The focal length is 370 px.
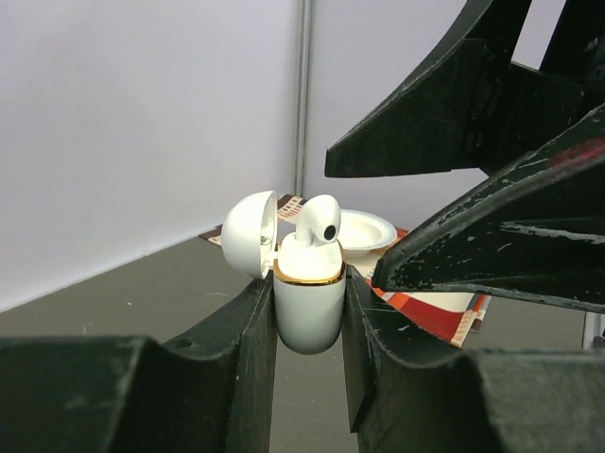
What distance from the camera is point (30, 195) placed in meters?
0.561

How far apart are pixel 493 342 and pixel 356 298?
1.757 ft

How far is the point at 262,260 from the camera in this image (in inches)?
4.79

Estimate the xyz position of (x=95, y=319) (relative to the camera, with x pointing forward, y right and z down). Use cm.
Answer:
(54.2, -31.5, 13.7)

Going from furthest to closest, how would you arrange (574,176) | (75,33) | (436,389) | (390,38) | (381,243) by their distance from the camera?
(390,38) → (381,243) → (75,33) → (574,176) → (436,389)

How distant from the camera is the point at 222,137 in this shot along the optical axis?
0.826m

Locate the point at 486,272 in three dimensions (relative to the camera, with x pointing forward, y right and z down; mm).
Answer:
(107, 52, 13)

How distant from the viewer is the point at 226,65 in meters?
0.779

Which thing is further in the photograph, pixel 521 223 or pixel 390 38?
pixel 390 38

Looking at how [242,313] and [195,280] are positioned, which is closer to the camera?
[242,313]

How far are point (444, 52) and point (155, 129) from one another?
0.654 meters

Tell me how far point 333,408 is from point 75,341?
444 millimetres

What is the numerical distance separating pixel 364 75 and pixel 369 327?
885 mm

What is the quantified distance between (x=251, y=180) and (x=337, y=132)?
0.256 metres

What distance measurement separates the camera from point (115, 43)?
23.44 inches

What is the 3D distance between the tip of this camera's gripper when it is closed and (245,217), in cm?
4.0

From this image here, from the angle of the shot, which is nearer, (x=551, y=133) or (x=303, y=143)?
(x=551, y=133)

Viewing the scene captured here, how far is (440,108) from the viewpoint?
0.518 feet

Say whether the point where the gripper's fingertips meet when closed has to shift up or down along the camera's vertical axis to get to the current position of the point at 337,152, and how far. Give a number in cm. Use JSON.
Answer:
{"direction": "up", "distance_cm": 5.1}

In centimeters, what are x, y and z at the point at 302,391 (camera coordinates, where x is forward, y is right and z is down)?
(44.7, -0.7, 20.0)

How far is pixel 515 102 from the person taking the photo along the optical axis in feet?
0.523

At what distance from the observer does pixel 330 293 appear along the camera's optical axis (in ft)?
0.353

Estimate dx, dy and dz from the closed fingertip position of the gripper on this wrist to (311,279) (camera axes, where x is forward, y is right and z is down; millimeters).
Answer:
(-43, 0, -4)

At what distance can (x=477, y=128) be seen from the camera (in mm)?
167

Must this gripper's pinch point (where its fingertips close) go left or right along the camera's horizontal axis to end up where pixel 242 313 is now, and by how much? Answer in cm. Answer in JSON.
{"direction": "left", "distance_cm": 1.8}

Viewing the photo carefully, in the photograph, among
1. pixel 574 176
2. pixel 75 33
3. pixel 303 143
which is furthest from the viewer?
pixel 303 143

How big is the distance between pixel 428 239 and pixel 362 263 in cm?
63.7
